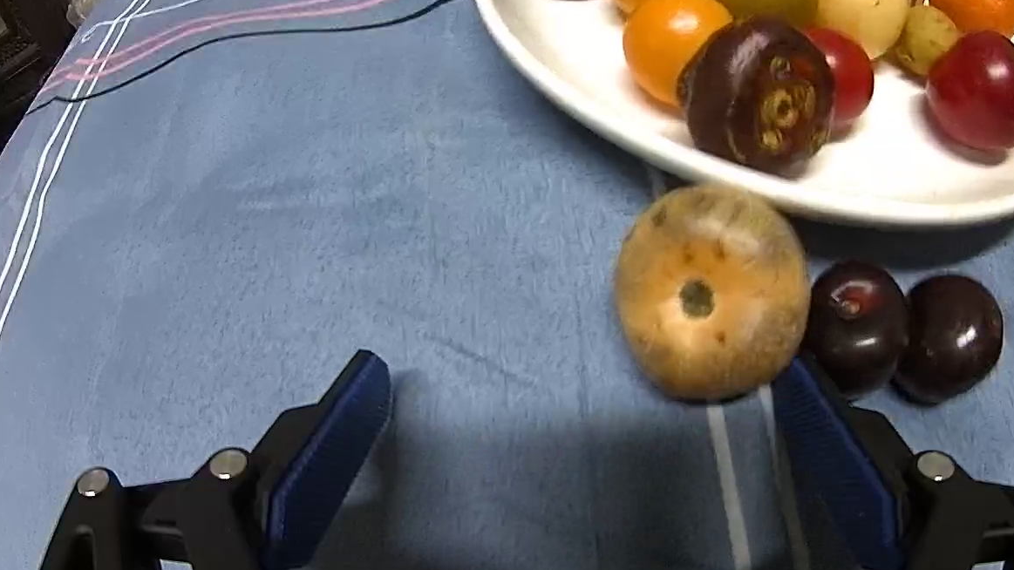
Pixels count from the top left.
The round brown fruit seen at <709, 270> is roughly 0.040 metres across.
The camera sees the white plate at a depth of 0.145 metres.
